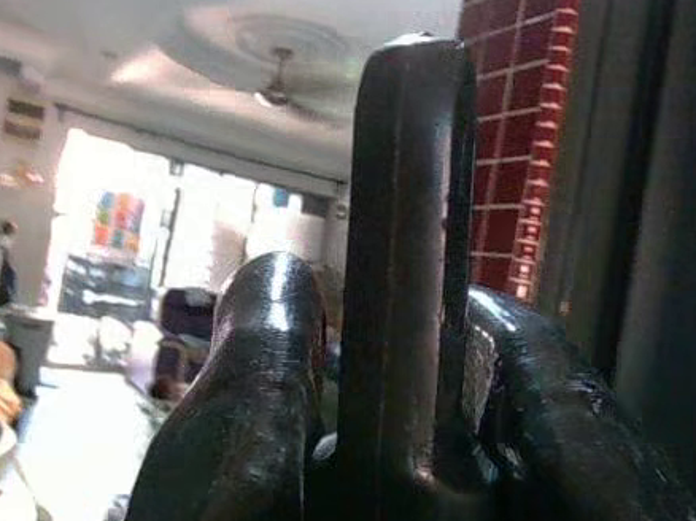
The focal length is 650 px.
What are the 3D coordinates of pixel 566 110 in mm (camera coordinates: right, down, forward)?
(211, -146, 628)

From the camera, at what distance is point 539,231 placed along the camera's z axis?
2.068 ft

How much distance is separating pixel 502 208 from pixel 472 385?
0.59 m

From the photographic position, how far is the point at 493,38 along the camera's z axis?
2.228 ft

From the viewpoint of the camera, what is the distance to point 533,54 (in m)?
0.64

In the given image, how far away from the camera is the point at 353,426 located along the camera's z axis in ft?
0.21

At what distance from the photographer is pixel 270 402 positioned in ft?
0.21

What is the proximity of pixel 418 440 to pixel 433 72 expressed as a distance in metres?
0.04

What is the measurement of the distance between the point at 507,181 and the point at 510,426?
60.1 centimetres

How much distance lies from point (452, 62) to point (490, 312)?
0.094ft

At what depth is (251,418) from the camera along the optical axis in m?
0.06

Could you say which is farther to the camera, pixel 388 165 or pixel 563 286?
pixel 563 286

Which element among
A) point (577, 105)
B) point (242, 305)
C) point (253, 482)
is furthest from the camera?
point (577, 105)

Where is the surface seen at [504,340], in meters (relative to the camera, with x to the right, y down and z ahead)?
(0.017, 0.009, 0.072)

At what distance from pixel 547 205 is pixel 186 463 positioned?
0.61 m

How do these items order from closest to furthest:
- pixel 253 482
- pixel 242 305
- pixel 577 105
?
1. pixel 253 482
2. pixel 242 305
3. pixel 577 105

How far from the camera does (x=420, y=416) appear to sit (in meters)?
0.06

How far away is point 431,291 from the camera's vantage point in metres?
0.07

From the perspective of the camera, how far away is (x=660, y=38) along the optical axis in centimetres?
64.3

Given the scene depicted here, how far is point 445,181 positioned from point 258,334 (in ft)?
0.09

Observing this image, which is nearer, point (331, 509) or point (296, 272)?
point (331, 509)

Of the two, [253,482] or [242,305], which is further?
[242,305]

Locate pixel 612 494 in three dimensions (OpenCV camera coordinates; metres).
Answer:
(0.022, 0.020, 0.055)
